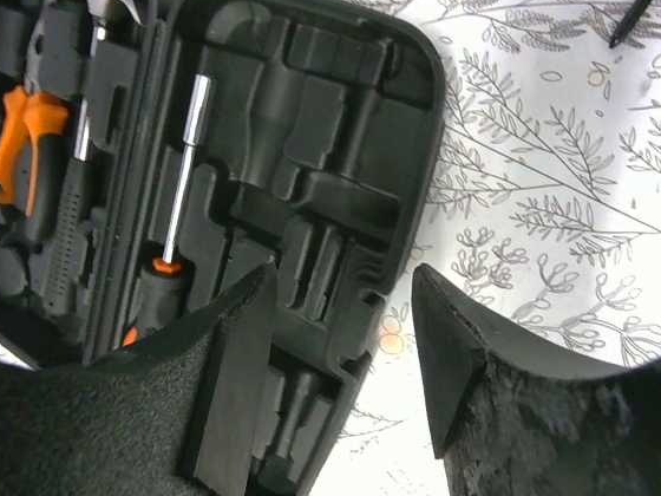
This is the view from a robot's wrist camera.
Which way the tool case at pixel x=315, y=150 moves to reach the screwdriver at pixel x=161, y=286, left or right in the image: left.
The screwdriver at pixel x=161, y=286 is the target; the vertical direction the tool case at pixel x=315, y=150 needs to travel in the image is down.
